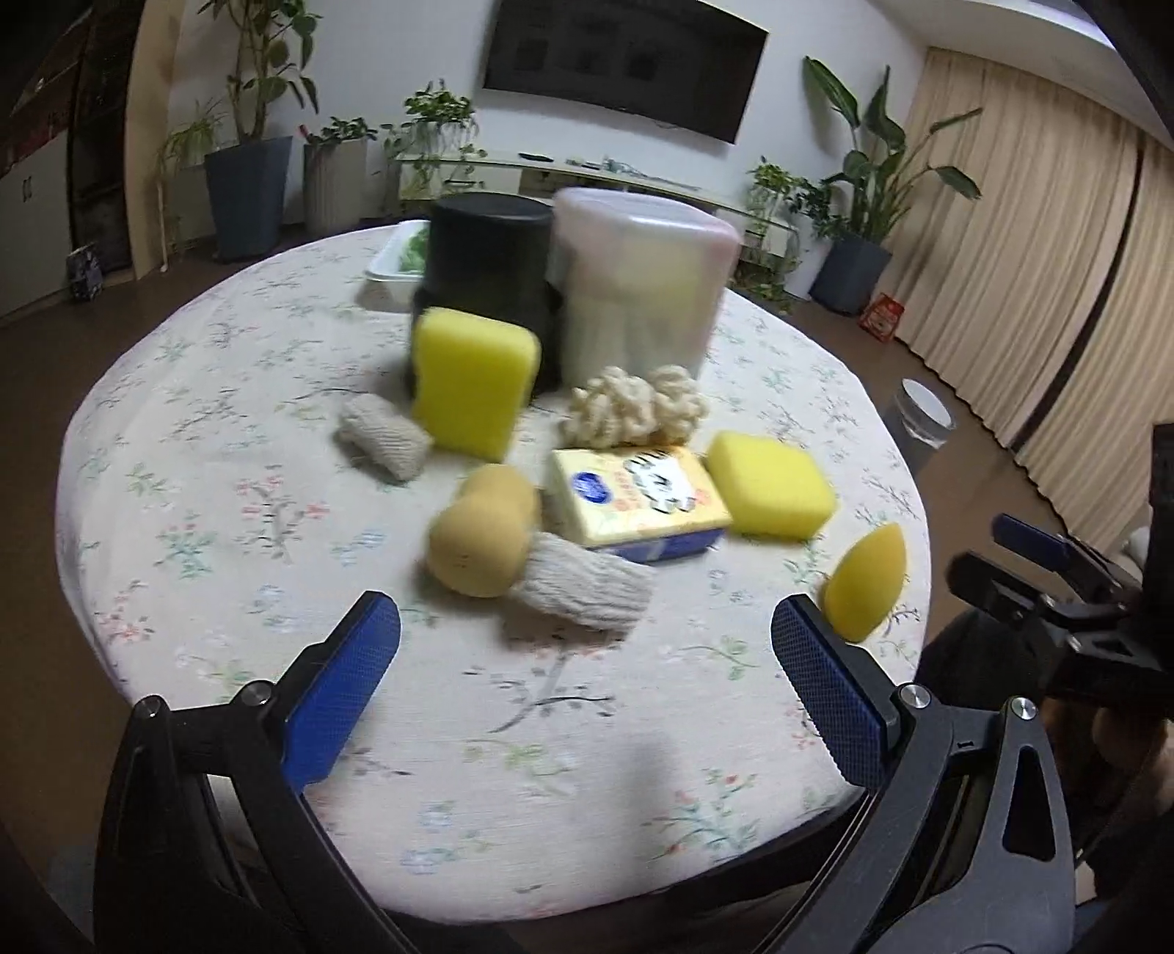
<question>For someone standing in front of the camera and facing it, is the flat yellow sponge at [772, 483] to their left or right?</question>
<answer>left</answer>
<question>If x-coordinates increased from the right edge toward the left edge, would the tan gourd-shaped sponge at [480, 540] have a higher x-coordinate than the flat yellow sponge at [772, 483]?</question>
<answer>yes</answer>
